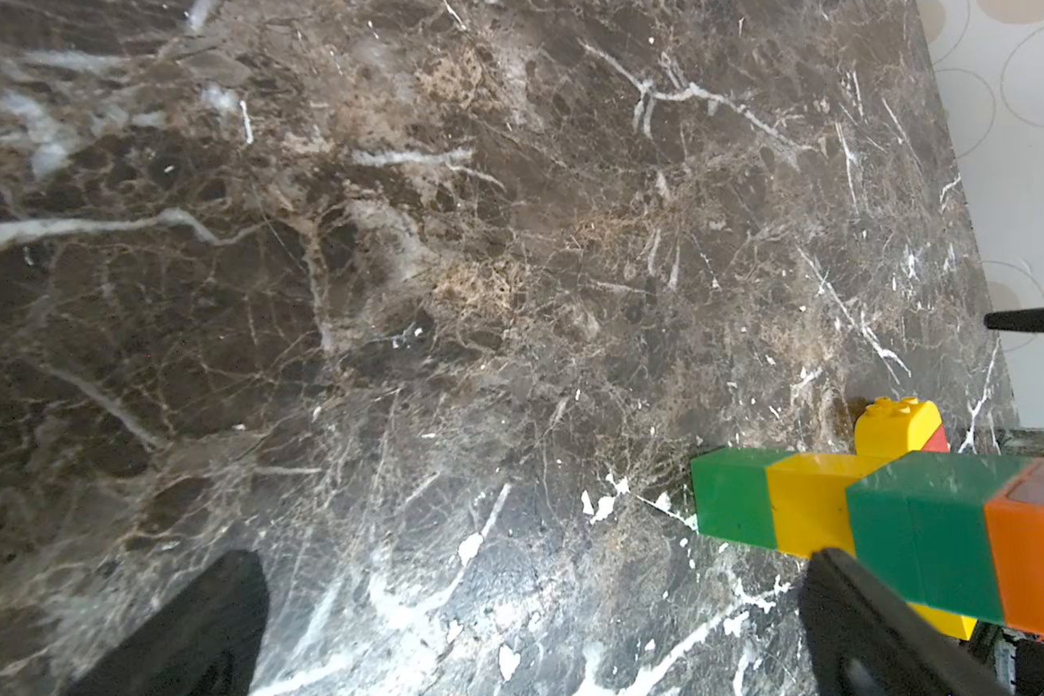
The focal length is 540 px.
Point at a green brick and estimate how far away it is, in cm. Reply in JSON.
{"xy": [727, 473], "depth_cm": 23.1}
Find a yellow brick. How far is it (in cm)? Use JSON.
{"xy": [894, 426], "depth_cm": 34.2}
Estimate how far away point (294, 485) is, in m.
0.154
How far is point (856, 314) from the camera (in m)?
0.388
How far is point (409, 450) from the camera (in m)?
0.175
